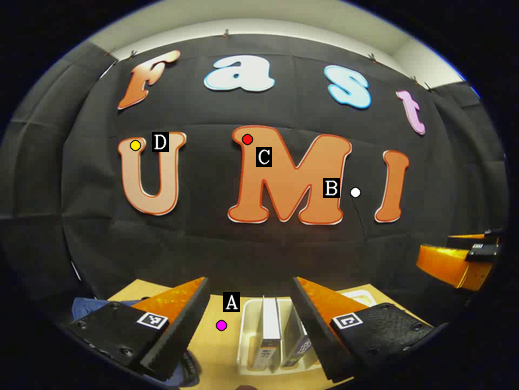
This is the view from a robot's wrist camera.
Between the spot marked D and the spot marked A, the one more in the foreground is the spot marked A.
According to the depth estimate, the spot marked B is 54.1 centimeters from the camera.
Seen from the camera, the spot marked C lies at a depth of 48.8 centimeters.
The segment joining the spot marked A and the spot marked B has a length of 70.3 centimeters.
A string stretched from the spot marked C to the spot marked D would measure 41.7 centimeters.
